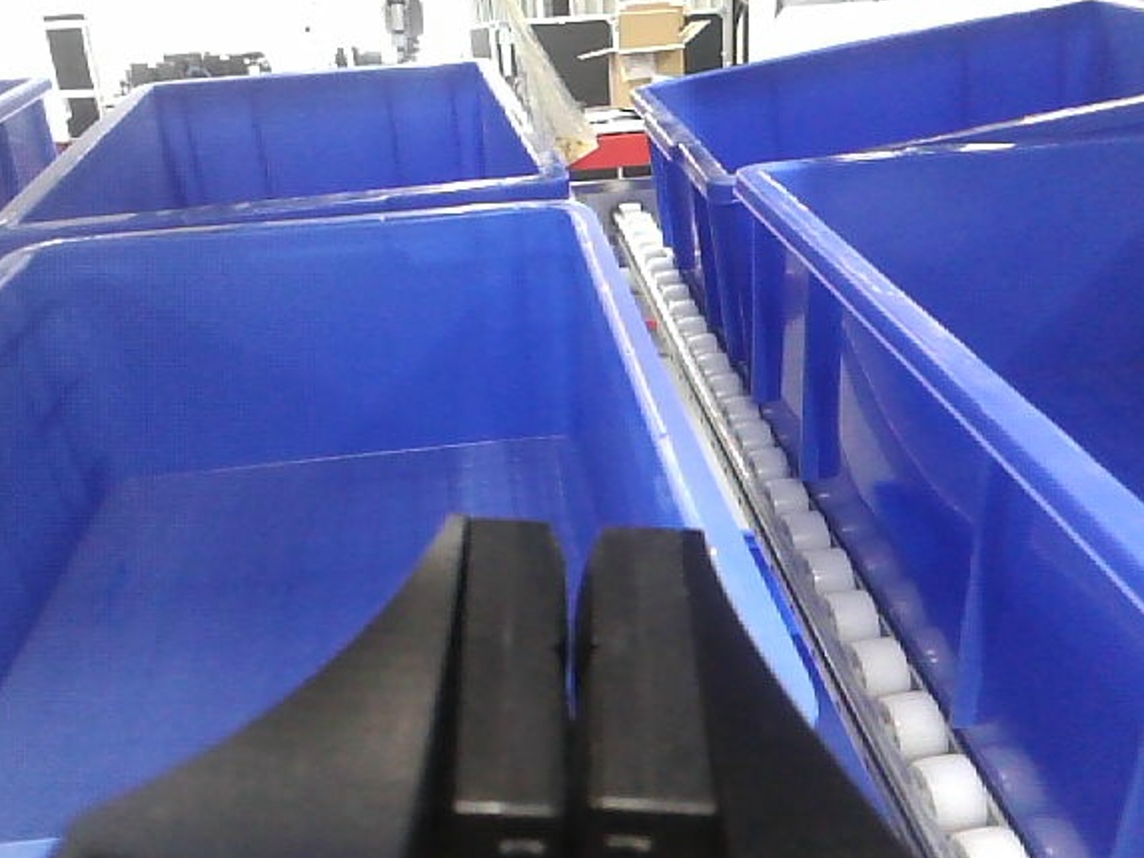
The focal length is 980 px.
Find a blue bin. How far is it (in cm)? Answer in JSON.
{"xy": [418, 136], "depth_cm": 103.7}
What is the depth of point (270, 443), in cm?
62.1
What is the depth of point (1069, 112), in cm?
63.3
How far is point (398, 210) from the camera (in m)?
0.60
